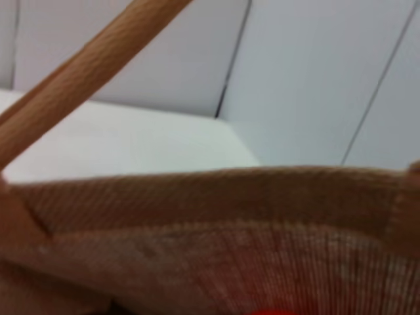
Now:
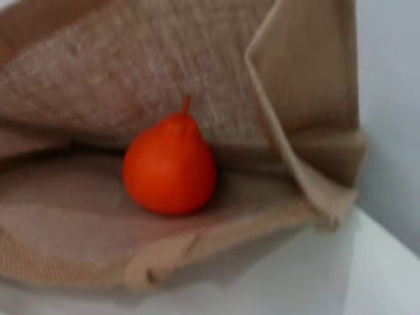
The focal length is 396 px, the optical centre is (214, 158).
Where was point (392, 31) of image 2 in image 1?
out of view
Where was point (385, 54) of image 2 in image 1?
out of view
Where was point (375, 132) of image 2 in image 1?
out of view
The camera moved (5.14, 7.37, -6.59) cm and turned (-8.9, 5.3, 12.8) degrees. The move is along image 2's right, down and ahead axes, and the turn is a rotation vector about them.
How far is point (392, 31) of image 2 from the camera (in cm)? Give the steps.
Same point in image 1: out of view, so can't triangulate
Depth by eye ≈ 37.1 cm
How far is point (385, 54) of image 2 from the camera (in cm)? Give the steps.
Same point in image 1: out of view, so can't triangulate
Depth by eye ≈ 38.1 cm
